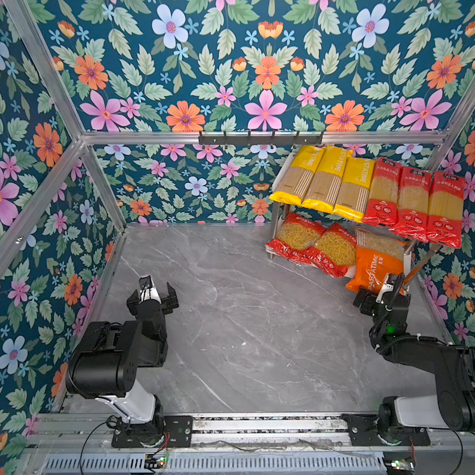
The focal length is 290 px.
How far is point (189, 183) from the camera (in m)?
1.112
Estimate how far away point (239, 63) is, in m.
0.789
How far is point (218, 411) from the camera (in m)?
0.794
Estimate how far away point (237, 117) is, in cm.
91.3
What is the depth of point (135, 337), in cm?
53.7
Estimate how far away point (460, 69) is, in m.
0.806
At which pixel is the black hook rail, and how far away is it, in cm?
(248, 140), 94.0 cm
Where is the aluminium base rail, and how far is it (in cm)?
(50, 444), 74.4 cm
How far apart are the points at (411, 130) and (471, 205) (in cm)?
29.7
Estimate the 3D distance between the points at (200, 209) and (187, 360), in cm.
60.4
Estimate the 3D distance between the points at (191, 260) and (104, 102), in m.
0.587
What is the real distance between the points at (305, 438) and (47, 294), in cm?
82.2
